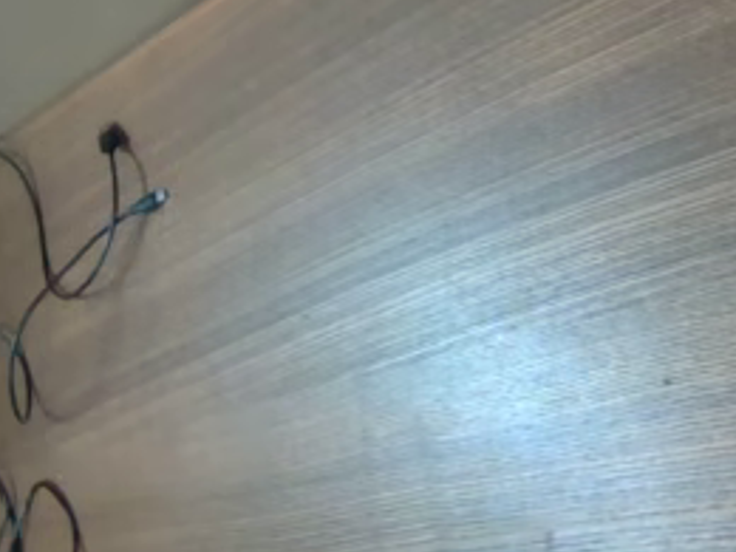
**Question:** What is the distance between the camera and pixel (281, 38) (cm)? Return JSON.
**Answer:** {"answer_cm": 57.0}

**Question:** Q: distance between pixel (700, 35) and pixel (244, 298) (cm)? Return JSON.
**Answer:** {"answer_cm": 31.1}

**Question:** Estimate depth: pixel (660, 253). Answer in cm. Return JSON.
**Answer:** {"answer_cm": 38.2}

